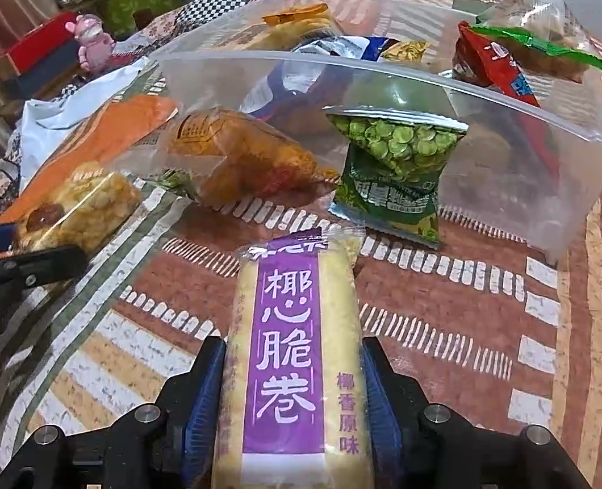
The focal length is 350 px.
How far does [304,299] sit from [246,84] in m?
0.120

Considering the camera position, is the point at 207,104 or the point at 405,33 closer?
the point at 207,104

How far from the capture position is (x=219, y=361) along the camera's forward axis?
103mm

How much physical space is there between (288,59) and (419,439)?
0.154m

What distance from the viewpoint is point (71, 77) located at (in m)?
0.848

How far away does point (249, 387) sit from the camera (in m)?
0.093

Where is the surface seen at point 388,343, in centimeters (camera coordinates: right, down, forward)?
(3.3, 3.7, 12.6)

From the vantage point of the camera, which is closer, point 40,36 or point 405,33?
point 405,33

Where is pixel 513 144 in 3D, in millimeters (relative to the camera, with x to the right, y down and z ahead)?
(87, -42, 122)

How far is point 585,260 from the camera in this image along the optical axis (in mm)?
143

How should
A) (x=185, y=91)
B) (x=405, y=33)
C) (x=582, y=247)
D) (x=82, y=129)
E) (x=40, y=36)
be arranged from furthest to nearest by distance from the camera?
(x=40, y=36) → (x=82, y=129) → (x=405, y=33) → (x=185, y=91) → (x=582, y=247)

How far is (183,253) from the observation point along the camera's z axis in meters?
0.169

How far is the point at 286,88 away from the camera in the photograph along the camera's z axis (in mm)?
161

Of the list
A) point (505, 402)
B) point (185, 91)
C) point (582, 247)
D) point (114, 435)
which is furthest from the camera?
point (185, 91)

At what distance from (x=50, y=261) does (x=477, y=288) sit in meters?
0.204

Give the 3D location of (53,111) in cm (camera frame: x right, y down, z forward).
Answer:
(-54.9, -30.9, 60.2)

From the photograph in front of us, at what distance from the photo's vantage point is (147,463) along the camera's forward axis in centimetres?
5.8

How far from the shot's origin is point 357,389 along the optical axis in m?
0.092

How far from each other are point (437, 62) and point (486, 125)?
111mm

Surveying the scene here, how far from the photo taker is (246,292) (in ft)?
0.398

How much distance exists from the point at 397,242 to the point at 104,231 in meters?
0.160

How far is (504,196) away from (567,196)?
33 millimetres

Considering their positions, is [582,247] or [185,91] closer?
[582,247]
